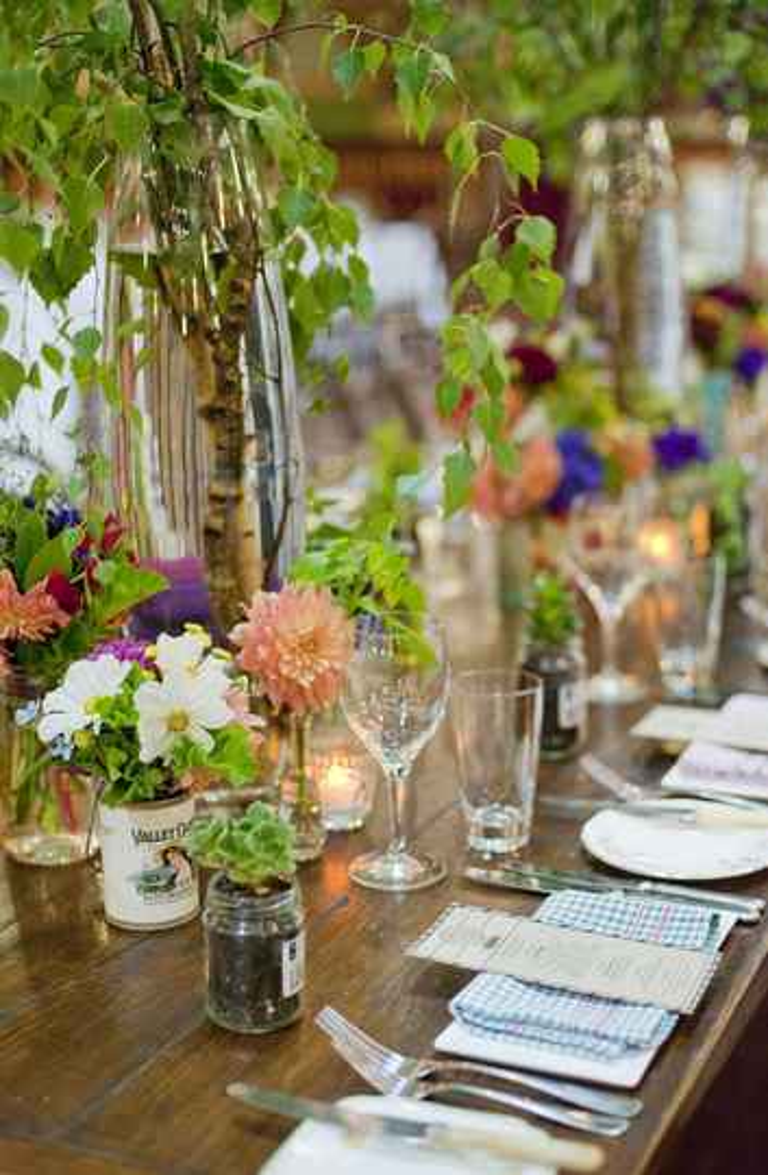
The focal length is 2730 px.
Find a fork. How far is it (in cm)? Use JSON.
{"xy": [420, 1086], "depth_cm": 162.0}
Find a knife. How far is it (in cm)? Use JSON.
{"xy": [431, 1134], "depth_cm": 153.8}
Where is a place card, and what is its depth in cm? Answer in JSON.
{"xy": [566, 958], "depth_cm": 175.6}
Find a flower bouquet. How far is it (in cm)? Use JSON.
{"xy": [151, 760], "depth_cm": 181.8}
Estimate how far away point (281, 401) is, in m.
2.037
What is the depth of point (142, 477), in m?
2.025
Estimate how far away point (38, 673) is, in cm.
194.3
